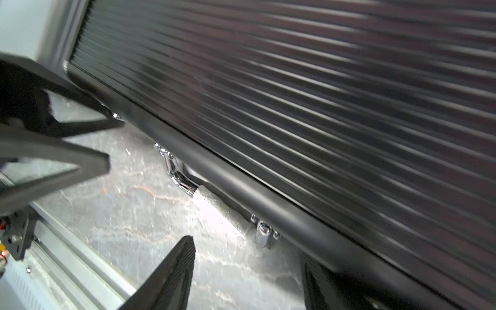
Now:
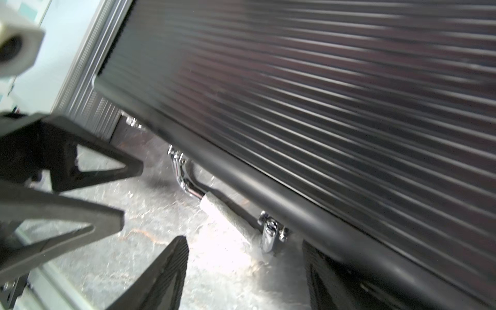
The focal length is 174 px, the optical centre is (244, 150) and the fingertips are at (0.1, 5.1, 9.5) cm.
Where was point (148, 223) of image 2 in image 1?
[148, 179]
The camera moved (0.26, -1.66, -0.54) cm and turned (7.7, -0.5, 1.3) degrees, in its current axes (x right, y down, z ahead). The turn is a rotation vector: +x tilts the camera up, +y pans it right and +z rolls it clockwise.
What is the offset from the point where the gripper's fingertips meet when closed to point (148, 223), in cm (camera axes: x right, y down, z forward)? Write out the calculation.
In image 1: (148, 179)
Lens distortion: small, but non-square pixels can throw off triangulation
Depth: about 18.2 cm
Right of the camera: about -10.1 cm
Down from the camera: about 7.1 cm
From the fingertips = (right, down, depth) - fingertips = (-10.1, 7.1, 18.2) - (0.1, 5.1, 9.5) = (-10.2, 2.0, 8.7) cm
If I closed now, would that point be between the fingertips? no
